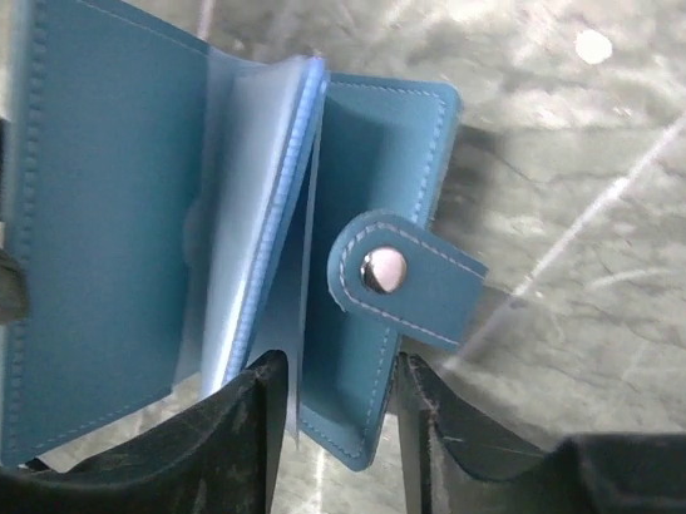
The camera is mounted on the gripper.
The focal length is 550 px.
Relative to the card holder at (213, 174), is the silver snap stud up or down in the image? -> Down
The camera is staying still. Which way should the card holder at (213, 174) move so it's centred from side to side in the photo? -> Right
Given that the card holder at (213, 174) won't move, must the silver snap stud go left or right to reach it? -> Left
